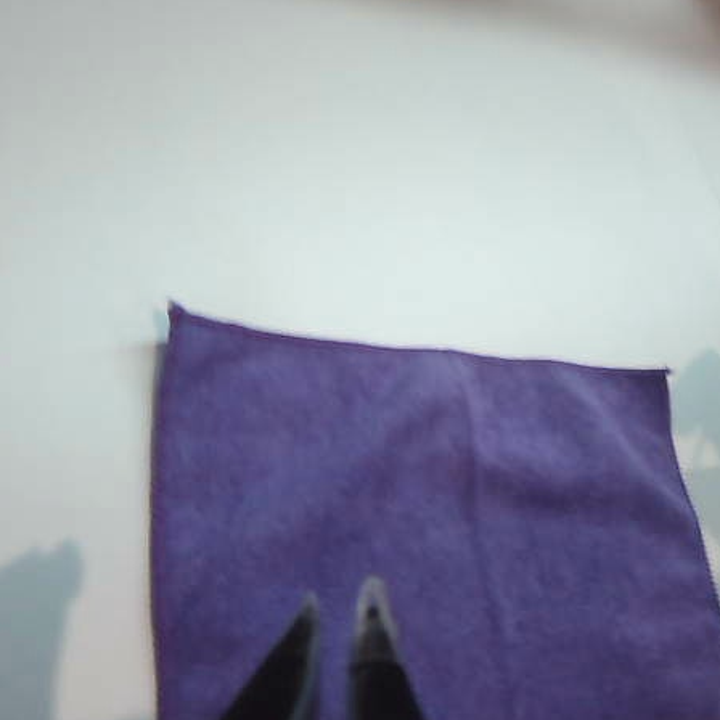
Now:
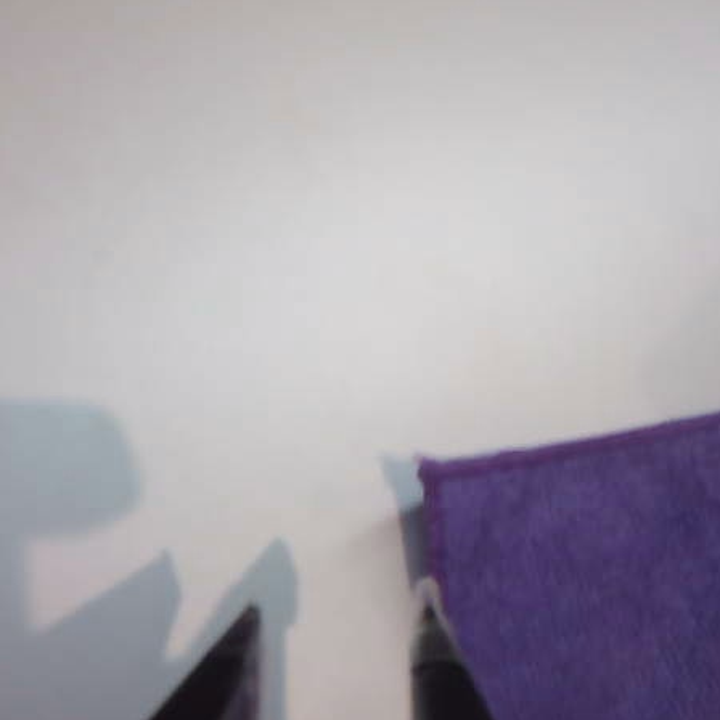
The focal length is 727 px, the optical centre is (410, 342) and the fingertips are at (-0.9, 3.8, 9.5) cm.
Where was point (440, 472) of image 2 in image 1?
[184, 316]
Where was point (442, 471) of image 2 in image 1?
[186, 316]
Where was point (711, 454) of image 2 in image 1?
[373, 366]
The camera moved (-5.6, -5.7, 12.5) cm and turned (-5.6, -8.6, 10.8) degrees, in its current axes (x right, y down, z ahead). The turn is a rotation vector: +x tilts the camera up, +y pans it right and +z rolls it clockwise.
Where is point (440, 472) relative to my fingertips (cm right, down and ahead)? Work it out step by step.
Same point in image 1: (184, 316)
Lens distortion: small
Without the rotation = (184, 316) rotated by (5.6, 8.6, -10.8) degrees = (290, 278)
Disparity in y = 278 − 472 = -194 px
Pixels from centre = 278 − 342 = -64 px
Depth = (focal length × move down − pixels from centre × move ahead) / disparity = (727 × (-5.7) − (-64) × 12.5) / (-194) = (-4143.9 − (-800)) / (-194) = -3343.9 / (-194) = 17.2 cm
Right of the camera = (x − centre x) × depth / focal length = (440 − 410) × 17.2 / 727 = 0.7 cm
Down from the camera = (y − centre y) × depth / focal length = (472 − 342) × 17.2 / 727 = 3.1 cm
From the fingertips = (right, down, depth) − fingertips = (0.7, 3.1, 17.2) − (-0.9, 3.8, 9.5) = (1.6, -0.7, 7.7) cm
If I closed now, would that point be between the fingertips? no
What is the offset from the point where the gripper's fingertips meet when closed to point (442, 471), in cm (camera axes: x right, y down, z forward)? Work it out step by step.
Same point in image 1: (186, 316)
Lens distortion: small
Without the rotation = (186, 316) rotated by (5.6, 8.6, -10.8) degrees = (292, 278)
Disparity in y = 278 − 471 = -193 px
Pixels from centre = 278 − 342 = -64 px
Depth = (focal length × move down − pixels from centre × move ahead) / disparity = (727 × (-5.7) − (-64) × 12.5) / (-193) = (-4143.9 − (-800)) / (-193) = -3343.9 / (-193) = 17.3 cm
Right of the camera = (x − centre x) × depth / focal length = (442 − 410) × 17.3 / 727 = 0.8 cm
Down from the camera = (y − centre y) × depth / focal length = (471 − 342) × 17.3 / 727 = 3.1 cm
From the fingertips = (right, down, depth) − fingertips = (0.8, 3.1, 17.3) − (-0.9, 3.8, 9.5) = (1.7, -0.7, 7.8) cm
If I closed now, would that point be between the fingertips? no
